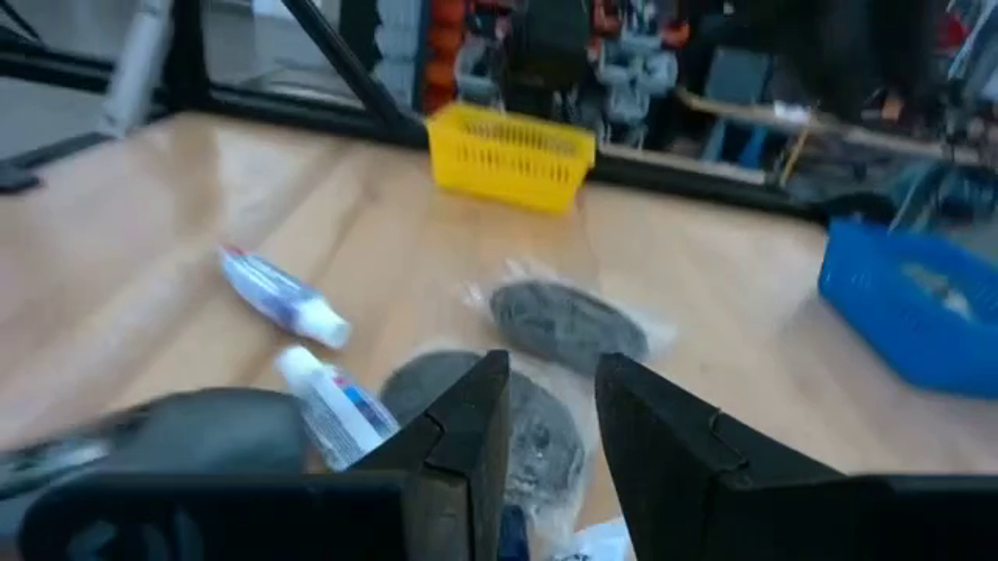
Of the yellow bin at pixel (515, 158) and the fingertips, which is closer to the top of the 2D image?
The yellow bin at pixel (515, 158)
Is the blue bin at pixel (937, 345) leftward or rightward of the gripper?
Right
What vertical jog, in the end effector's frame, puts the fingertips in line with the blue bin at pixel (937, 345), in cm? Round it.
Down by 9 cm
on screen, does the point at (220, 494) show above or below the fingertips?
Below
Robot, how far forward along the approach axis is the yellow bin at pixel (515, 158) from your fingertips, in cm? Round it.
36 cm
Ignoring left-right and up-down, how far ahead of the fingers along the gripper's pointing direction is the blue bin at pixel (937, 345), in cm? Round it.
18 cm
